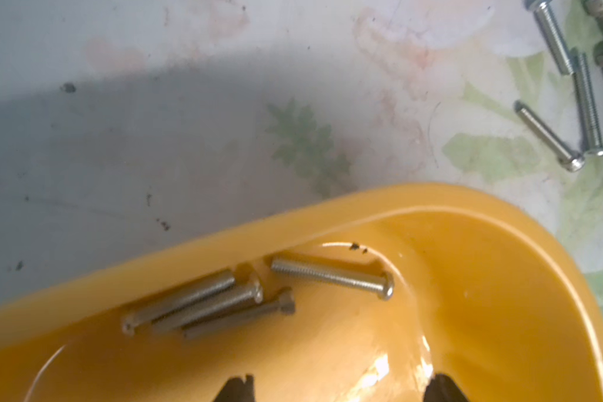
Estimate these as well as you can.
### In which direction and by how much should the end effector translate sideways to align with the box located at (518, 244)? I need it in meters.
Right: 0.043 metres.

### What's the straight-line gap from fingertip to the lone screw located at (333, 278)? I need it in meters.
0.040 metres.

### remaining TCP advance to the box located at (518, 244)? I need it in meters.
0.012 metres.

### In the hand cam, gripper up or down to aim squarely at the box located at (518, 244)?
Up.

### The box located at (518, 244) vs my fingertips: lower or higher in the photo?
Higher.

